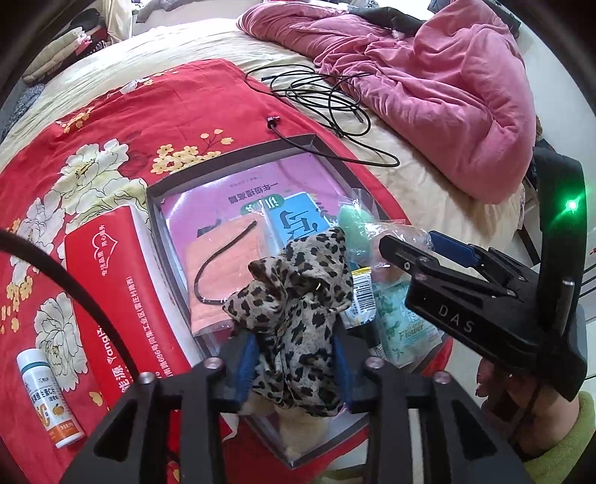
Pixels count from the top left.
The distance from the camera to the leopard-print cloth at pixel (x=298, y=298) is 0.12 meters.
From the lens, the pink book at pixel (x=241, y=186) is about 0.25 meters away.
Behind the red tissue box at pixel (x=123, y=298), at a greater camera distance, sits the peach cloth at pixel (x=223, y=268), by 0.06 meters.
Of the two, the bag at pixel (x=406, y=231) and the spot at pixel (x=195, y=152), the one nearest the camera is the bag at pixel (x=406, y=231).
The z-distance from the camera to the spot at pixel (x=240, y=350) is 0.09 meters.
